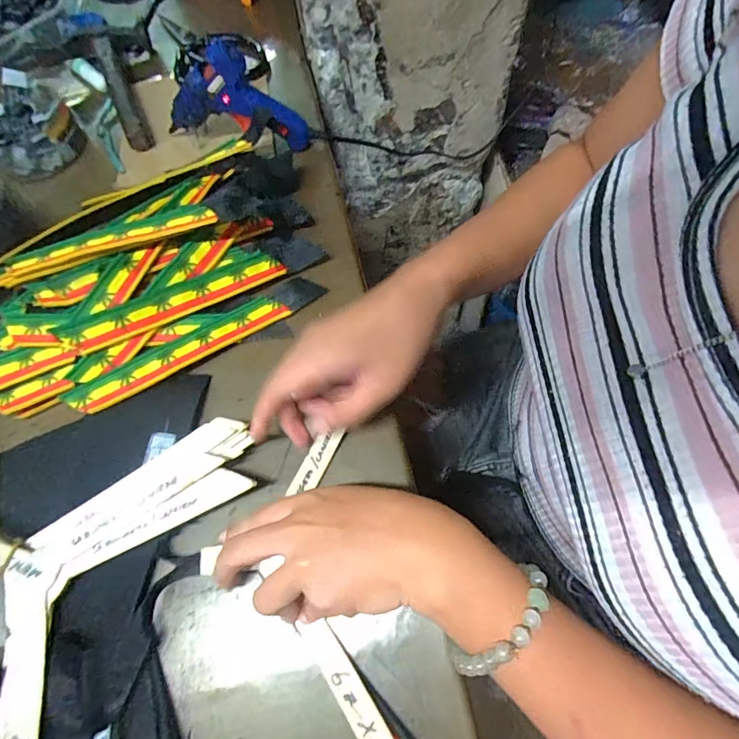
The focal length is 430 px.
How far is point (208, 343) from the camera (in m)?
0.34
